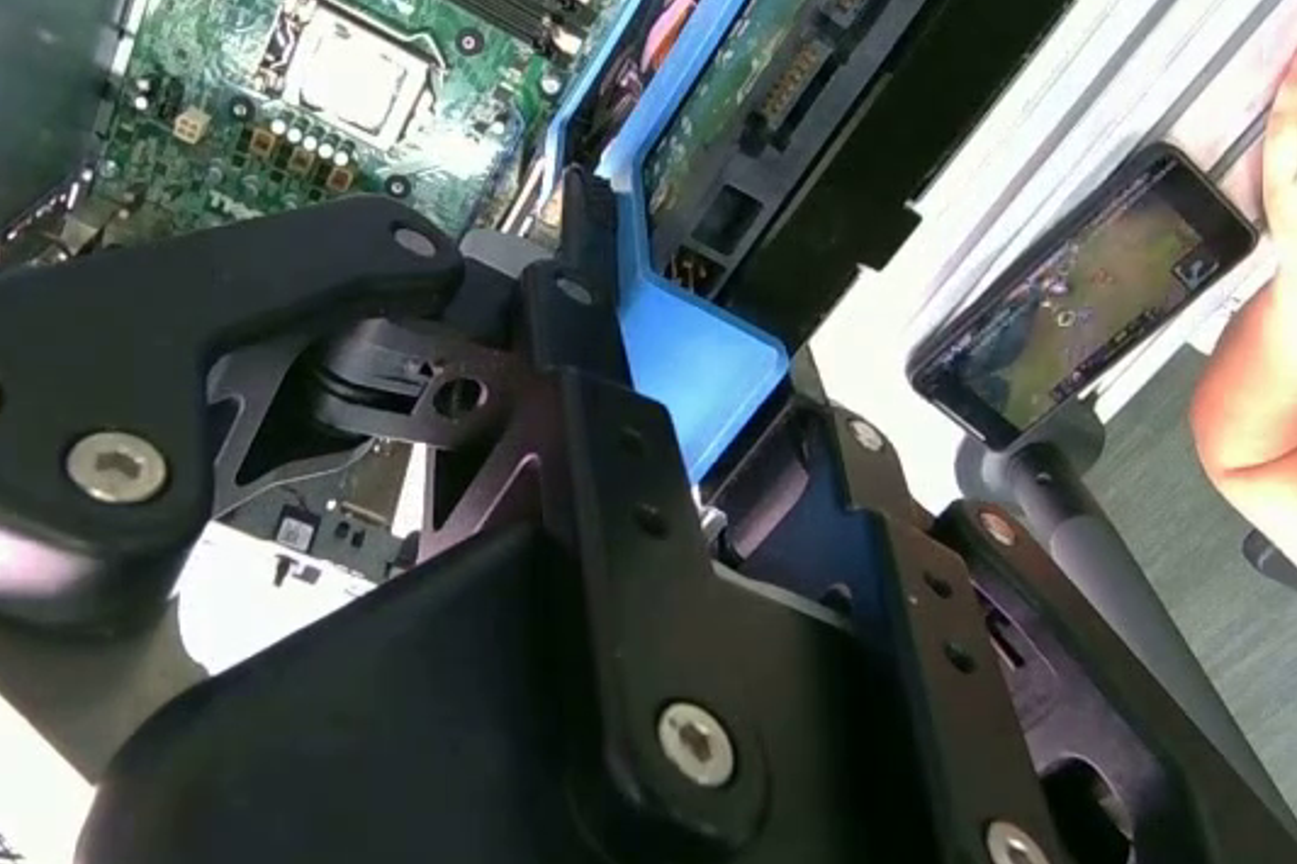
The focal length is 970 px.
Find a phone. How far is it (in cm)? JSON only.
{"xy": [1140, 249], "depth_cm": 46.0}
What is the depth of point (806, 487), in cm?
12.2
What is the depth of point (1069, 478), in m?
0.50
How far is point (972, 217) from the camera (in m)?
0.46
